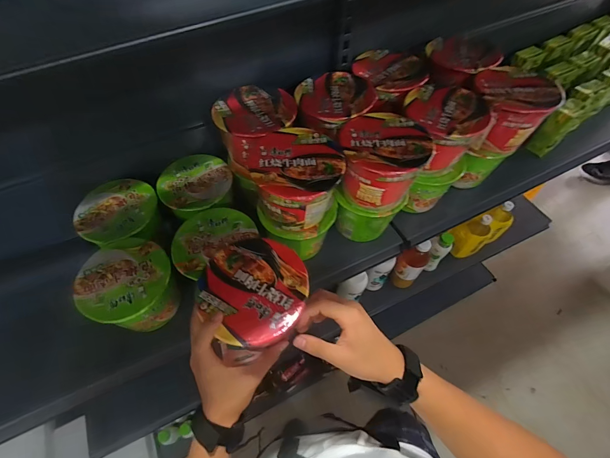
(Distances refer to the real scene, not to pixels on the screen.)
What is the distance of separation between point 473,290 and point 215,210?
1506mm

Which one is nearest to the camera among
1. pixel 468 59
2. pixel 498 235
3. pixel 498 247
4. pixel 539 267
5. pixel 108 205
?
pixel 108 205

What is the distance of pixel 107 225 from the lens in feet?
1.58

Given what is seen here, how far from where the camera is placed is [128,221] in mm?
486

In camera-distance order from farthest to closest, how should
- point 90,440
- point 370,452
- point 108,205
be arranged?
point 90,440
point 108,205
point 370,452

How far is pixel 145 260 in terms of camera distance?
17.52 inches

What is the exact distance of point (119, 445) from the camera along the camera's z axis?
0.80m

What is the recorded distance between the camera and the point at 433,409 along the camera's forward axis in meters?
0.37

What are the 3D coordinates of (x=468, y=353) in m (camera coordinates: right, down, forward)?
(0.792, 0.607, 1.501)

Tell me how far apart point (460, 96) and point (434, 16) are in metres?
0.35

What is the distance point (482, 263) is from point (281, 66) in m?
1.48

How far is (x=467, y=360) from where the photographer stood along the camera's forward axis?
1492mm

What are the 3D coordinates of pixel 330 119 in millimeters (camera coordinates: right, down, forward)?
(37, -171, 481)

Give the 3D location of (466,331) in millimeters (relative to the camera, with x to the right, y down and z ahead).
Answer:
(798, 511, 1533)

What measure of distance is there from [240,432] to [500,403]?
4.956ft

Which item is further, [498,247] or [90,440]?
[498,247]

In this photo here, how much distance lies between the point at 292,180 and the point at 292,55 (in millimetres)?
254

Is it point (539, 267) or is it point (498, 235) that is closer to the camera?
point (498, 235)

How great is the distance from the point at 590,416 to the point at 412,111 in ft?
5.37

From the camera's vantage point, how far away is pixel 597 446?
126.2 cm

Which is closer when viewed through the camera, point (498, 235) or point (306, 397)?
point (498, 235)

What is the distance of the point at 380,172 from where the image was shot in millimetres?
418

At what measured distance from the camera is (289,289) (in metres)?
0.36
